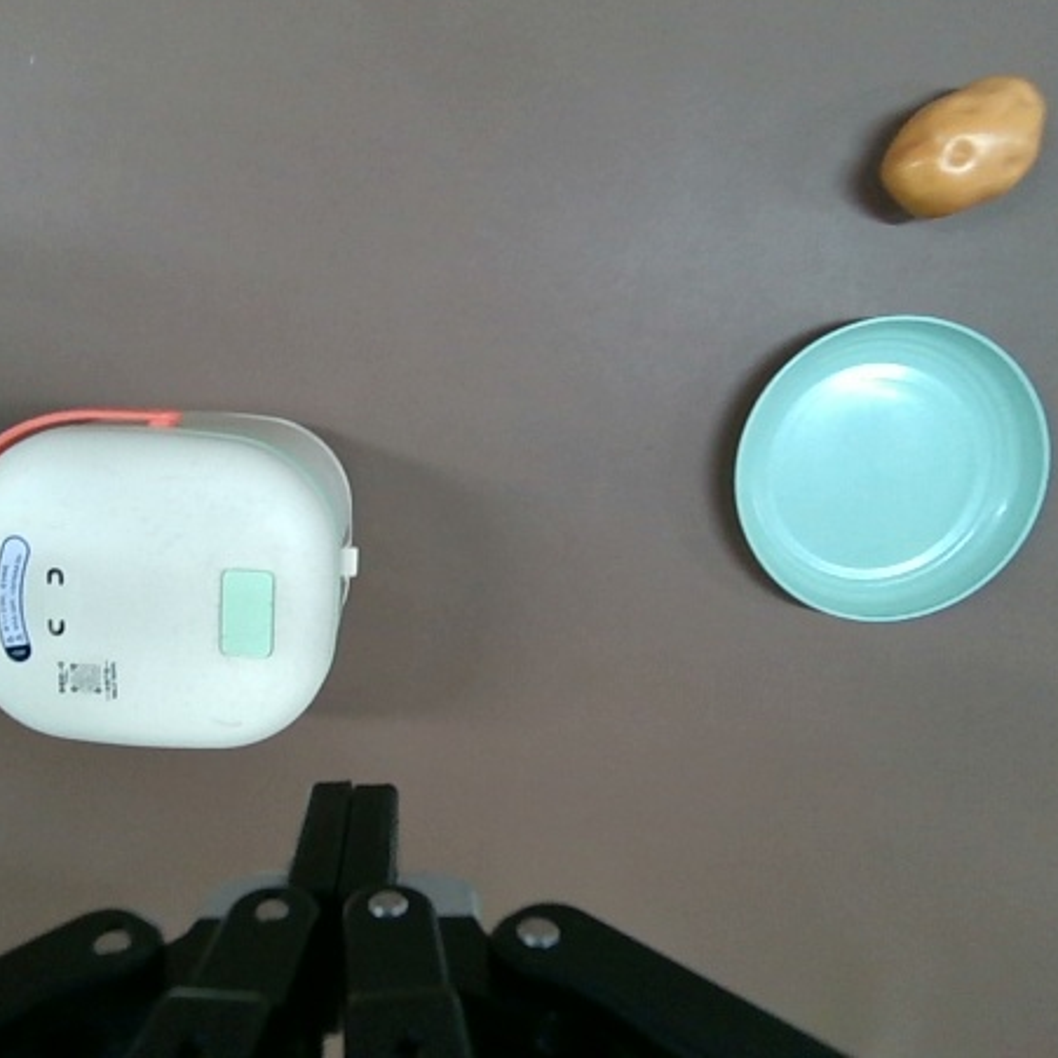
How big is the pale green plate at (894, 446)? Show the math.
Physical size ≈ 19.8 cm
Edge pixels: (778, 581), (1006, 354)
Size in the image = √((1006 - 778)² + (581 - 354)²) = 322 px
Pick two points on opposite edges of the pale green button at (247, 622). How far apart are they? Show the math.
Physical size ≈ 4.2 cm
Edge pixels: (247, 571), (247, 655)
Size in the image = 655 - 571 = 84 px
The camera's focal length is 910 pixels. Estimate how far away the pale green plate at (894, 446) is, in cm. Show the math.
Distance from the camera = focal length · physical size / size in the image = 910 · 19.8 / 322 = 56.0 cm
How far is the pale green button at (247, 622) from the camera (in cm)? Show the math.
Distance from the camera = focal length · physical size / size in the image = 910 · 4.2 / 84 = 45.5 cm
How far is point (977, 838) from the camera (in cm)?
64.6
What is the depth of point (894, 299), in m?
0.580
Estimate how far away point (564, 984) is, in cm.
9.2
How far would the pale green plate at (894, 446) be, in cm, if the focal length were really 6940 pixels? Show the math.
Distance from the camera = focal length · physical size / size in the image = 6940 · 19.8 / 322 = 426.7 cm
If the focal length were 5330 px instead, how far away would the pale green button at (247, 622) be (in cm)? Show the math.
Distance from the camera = focal length · physical size / size in the image = 5330 · 4.2 / 84 = 266.5 cm
